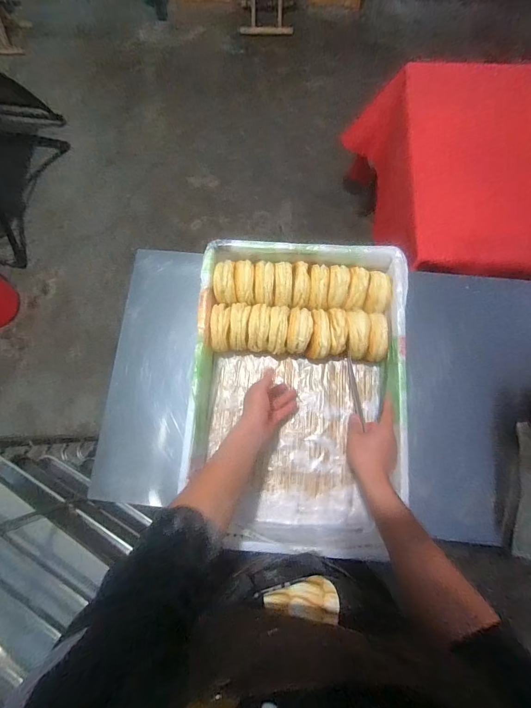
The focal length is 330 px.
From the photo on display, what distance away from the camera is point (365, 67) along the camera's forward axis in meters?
1.89

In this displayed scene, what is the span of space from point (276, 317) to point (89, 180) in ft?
5.87

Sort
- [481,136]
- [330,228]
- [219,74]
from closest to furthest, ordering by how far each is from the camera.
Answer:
[481,136] → [330,228] → [219,74]

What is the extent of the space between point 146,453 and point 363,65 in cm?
233.0

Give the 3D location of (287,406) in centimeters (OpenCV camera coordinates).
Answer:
(4.5, 10.8, 69.0)

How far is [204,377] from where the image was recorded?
693 mm

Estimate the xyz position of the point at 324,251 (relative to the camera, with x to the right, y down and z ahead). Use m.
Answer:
(0.128, -0.219, 0.719)

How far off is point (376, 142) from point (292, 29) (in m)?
1.47

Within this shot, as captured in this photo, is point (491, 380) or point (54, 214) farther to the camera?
point (54, 214)

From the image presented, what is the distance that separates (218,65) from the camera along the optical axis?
2047 millimetres

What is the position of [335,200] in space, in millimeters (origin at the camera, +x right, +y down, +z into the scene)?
(373, -824, 1792)

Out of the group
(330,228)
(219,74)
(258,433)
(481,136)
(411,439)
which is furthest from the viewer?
(219,74)

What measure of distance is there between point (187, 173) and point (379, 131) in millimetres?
1098

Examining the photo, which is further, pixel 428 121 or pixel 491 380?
pixel 428 121

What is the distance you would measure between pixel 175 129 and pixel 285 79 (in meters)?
0.73

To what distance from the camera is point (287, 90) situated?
1991mm

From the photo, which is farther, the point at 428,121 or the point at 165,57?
the point at 165,57

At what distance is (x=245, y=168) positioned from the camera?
73.82 inches

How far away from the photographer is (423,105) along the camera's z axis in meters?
1.05

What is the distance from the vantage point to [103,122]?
1.95m

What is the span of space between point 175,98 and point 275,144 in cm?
70.7

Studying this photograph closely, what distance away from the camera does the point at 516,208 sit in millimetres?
981

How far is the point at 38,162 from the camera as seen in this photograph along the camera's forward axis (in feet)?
6.22
